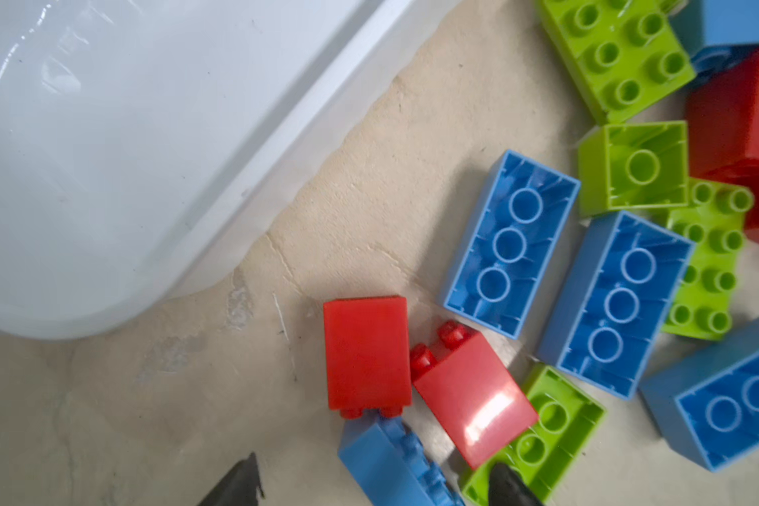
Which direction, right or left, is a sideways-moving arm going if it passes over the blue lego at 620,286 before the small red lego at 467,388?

Left.

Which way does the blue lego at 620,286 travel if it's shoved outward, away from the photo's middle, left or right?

Right.

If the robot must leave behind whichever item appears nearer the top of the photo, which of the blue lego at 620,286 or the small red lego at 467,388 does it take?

The small red lego.

